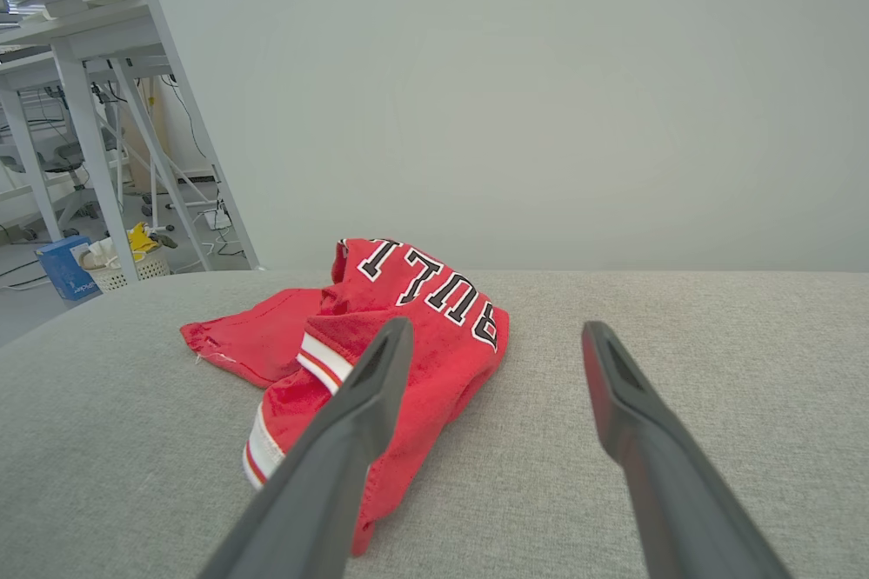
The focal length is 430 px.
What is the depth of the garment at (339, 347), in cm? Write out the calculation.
Real span ≈ 16.8 cm
Opposite edges: (247, 475), (412, 247)
Span in the image = √((412 - 247)² + (475 - 247)²) = 281 px
Distance = focal length × real span / span in the image = 430 × 16.8 / 281 = 25.7 cm
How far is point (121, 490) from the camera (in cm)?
26.4
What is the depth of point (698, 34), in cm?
50.7
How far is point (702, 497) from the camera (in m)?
0.063
